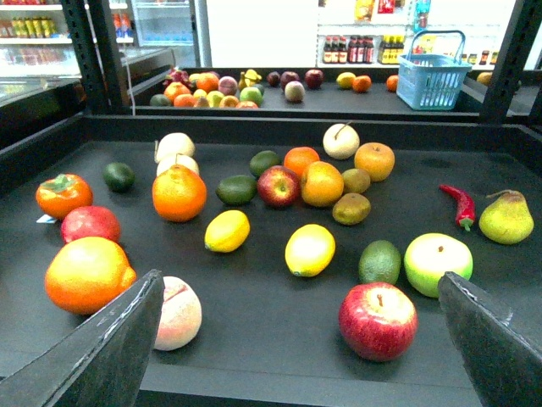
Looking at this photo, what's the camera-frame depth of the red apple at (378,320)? 0.343 m
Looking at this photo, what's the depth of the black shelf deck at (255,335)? 0.410 m
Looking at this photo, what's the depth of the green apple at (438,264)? 0.432 m
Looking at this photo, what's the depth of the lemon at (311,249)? 0.486 m
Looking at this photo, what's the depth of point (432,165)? 0.829 m
